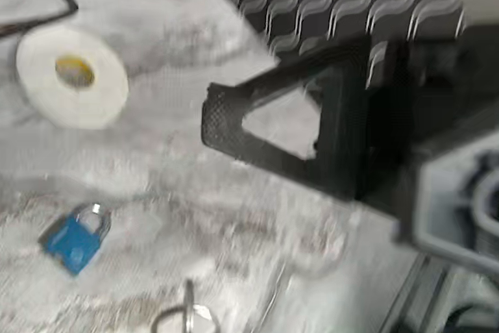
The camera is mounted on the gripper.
Which has less clearance from the photo's bottom edge, the white tape roll or the blue padlock?

the blue padlock

Would swinging the camera left bring the blue padlock closer to the middle of the image?

yes

If a pan meant to centre the white tape roll went the wrong way, which edge of the view would the white tape roll drift toward, right or left?

left

